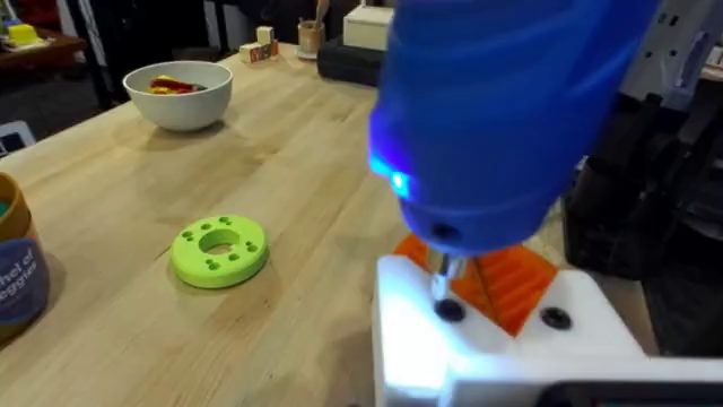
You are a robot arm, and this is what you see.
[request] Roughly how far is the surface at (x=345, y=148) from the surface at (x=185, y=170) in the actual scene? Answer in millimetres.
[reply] 219
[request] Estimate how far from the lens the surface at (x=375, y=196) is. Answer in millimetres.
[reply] 505
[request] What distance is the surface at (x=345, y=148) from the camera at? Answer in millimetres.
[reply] 603
